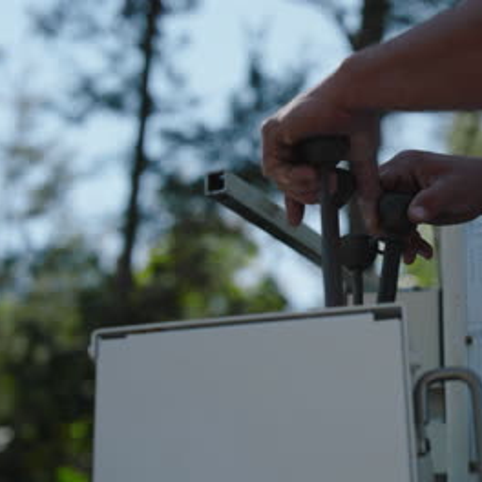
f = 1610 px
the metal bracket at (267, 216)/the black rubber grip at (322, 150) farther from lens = metal bracket
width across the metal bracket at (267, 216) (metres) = 0.03
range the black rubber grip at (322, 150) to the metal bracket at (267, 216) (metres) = 0.25
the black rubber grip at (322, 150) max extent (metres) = 0.05
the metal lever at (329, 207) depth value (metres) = 1.42
